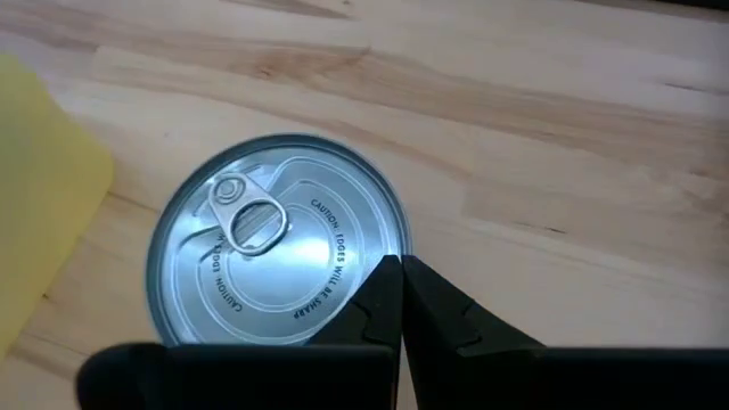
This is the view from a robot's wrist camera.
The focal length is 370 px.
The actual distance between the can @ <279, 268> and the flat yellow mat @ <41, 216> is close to 9.8 cm.
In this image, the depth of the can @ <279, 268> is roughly 13.5 cm.
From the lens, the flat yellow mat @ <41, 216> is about 14.4 cm away.
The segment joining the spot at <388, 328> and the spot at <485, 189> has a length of 11.1 cm.
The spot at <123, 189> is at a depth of 17.2 cm.
